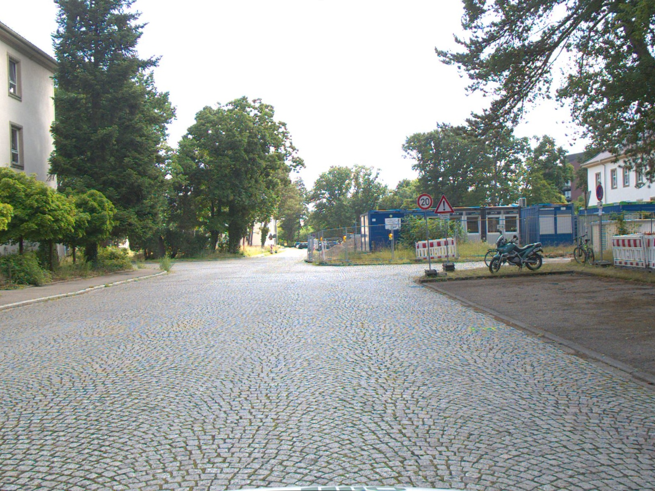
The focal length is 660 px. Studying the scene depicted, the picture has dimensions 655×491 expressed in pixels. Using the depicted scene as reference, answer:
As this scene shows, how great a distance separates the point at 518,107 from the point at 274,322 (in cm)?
1977

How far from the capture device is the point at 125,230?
35.4 meters

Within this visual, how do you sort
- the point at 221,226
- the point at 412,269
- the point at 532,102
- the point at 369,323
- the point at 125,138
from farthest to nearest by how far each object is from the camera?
the point at 221,226
the point at 125,138
the point at 412,269
the point at 532,102
the point at 369,323

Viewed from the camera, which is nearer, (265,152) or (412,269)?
(412,269)

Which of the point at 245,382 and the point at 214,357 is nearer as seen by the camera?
the point at 245,382

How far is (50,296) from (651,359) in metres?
19.2

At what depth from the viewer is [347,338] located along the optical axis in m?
10.3

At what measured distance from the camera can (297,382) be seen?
7.18 meters

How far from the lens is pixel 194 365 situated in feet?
26.7

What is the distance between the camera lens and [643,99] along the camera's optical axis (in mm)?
20615

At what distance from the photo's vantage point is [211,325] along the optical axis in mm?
12031

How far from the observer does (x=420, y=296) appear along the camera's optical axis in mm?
18260

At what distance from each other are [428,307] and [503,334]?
183 inches

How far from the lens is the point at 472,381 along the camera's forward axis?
23.6ft

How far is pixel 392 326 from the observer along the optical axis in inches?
467

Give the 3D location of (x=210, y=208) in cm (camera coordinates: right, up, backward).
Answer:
(-1403, 417, -7871)

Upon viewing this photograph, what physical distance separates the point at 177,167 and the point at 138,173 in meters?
24.6

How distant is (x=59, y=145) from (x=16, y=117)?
9.87 feet

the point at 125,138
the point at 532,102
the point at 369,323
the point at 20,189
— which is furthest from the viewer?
the point at 125,138

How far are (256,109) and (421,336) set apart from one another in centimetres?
6677

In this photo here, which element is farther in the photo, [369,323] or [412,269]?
[412,269]

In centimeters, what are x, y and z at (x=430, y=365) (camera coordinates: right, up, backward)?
(125, -140, -807)

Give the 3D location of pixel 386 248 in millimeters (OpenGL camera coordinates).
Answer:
(3683, -192, -41605)
